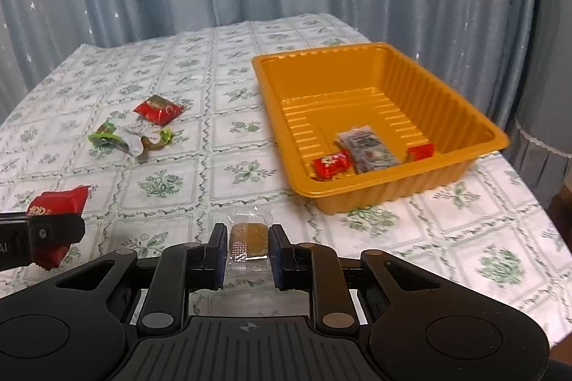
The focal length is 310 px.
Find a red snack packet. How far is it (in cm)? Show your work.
Location: (157, 110)
Edges: (152, 122), (163, 98)
Span in the image = √((163 − 152)² + (122 − 98)²) = 26 px
Real span ≈ 3.8 cm
Distance from the camera = focal length × real span / span in the image = 310 × 3.8 / 26 = 45.3 cm
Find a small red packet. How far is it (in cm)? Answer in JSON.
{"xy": [52, 203], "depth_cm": 16.4}
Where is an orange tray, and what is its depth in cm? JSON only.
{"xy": [320, 93], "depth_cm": 43.6}
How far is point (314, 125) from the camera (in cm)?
38.1
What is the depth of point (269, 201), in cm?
29.3
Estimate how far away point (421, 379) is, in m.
0.036
